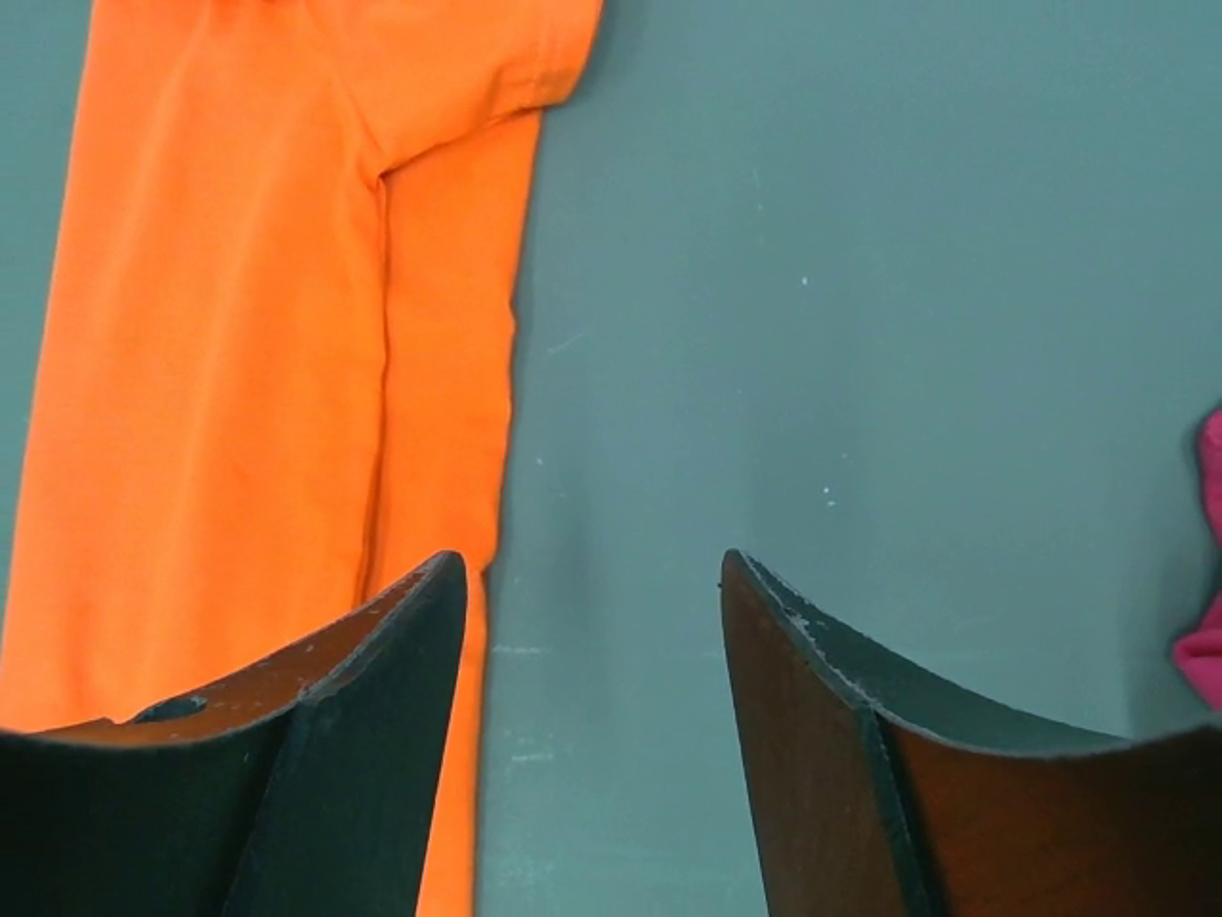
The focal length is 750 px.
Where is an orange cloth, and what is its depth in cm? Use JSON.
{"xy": [270, 421], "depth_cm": 28.2}
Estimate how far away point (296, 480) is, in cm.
27.7
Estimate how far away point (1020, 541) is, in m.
0.280
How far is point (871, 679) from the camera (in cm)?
8.5
